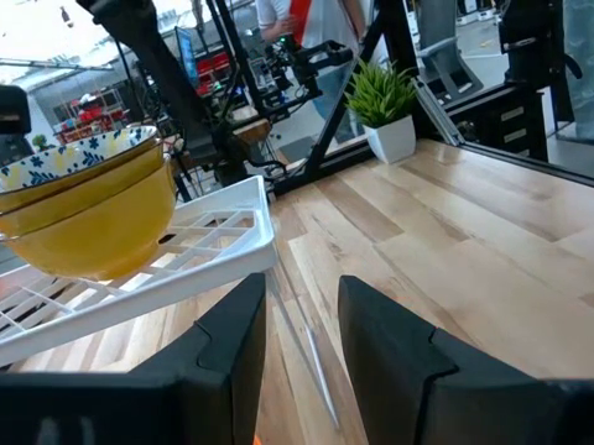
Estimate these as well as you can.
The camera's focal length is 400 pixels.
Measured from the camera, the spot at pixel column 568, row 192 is 17.6 inches away.
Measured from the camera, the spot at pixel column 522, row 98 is 31.5 inches away.
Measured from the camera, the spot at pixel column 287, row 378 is 13.2 inches away.
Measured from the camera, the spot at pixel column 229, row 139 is 28.5 inches away.
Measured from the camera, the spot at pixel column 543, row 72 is 32.0 inches away.
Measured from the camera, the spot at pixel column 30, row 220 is 8.5 inches away.
